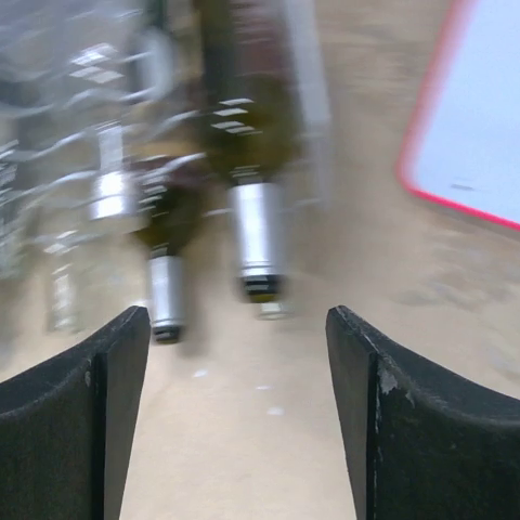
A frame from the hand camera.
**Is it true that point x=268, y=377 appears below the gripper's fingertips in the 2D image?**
Yes.

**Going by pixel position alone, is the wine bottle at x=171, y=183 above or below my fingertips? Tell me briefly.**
The wine bottle at x=171, y=183 appears above the fingertips in the photo.

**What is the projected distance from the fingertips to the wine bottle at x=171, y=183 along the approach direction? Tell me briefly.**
Around 21.6 centimetres forward.

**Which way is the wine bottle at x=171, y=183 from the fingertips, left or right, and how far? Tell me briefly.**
Estimate: 5.7 centimetres left.

